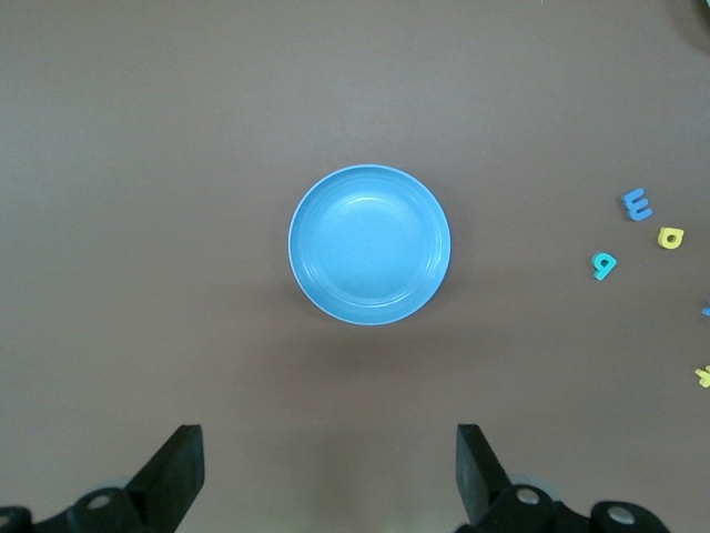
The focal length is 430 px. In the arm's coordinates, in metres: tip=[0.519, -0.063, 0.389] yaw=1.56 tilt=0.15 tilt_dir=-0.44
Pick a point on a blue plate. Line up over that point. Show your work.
Blue plate: at (371, 244)
Spot straight below the gripper: (370, 251)
Offset right in the image ≈ 0.001 m
Offset up in the image ≈ 0.008 m
Image right, in the arm's axes = (cos(yaw), sin(yaw)) = (cos(1.56), sin(1.56)) = (0.011, 1.000)
Image up, in the arm's axes = (-sin(yaw), cos(yaw)) = (-1.000, 0.011)
Move = offset right × image right + offset up × image up = 0.001 × (0.011, 1.000) + 0.008 × (-1.000, 0.011) = (-0.008, 0.001) m
New position = tip + move = (0.519, -0.063) + (-0.008, 0.001) = (0.511, -0.062) m
Distance to move = √((-0.008)² + 0.001²) = 0.008 m
Lined up before the move (within 0.02 m)? 0.008 < 0.02, so yes
